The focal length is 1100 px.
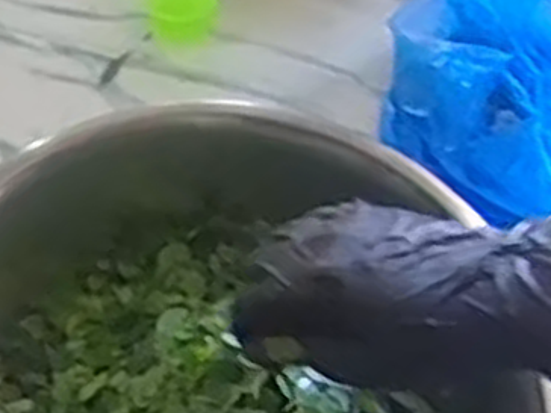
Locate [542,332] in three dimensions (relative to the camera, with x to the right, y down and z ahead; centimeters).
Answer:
(10.6, 5.0, 46.0)

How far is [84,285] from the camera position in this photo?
2.215 ft

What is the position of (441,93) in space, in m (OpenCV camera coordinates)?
(0.116, -0.081, 0.799)

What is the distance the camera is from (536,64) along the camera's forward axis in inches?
31.77

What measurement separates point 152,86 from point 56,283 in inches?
9.18

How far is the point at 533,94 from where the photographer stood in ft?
2.577

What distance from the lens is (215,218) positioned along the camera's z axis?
68.8 cm

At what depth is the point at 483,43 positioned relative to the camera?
82.0 centimetres

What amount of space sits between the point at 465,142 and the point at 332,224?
30.3 cm

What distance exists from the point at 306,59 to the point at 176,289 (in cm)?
27.7

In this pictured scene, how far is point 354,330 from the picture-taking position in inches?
18.42

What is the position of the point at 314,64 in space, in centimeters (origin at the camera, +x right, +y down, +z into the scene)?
(2.9, -11.2, 86.8)

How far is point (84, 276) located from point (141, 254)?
0.038 metres

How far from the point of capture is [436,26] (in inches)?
33.53

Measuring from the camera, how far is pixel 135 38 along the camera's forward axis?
0.875m

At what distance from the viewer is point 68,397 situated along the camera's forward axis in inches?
24.58
